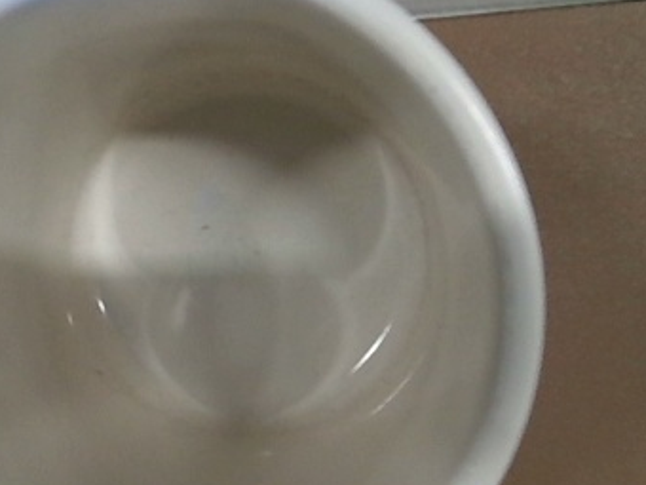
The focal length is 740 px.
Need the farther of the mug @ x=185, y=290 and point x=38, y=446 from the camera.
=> The mug @ x=185, y=290 is deeper.
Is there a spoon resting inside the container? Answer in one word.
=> No
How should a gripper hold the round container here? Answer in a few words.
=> Gently, by its rim.
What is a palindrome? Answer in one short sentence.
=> A palindrome is a word or phrase that reads the same forwards and backwards.
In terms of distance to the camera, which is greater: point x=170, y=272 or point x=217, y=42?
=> The more distant is point x=170, y=272.
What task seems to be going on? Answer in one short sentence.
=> The camera is looking down into a white cup, perhaps to inspect it or pick it up.
